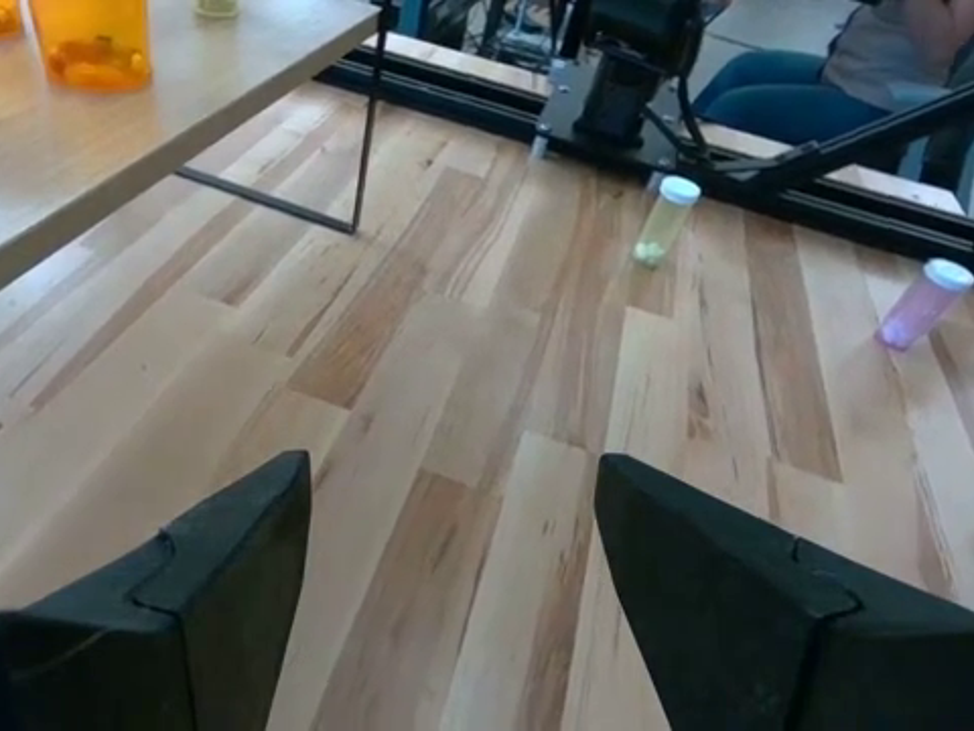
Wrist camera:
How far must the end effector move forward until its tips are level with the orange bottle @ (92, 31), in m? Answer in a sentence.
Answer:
In the gripper's forward direction, the gap from the tips to the orange bottle @ (92, 31) measures 0.168 metres.
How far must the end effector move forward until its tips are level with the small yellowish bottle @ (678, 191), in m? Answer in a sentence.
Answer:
In the gripper's forward direction, the gap from the tips to the small yellowish bottle @ (678, 191) measures 0.378 metres.
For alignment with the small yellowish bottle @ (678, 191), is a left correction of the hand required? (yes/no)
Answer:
no
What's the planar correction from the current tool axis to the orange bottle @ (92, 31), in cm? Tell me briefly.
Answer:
Shift 12.5 centimetres left and 9.1 centimetres up.
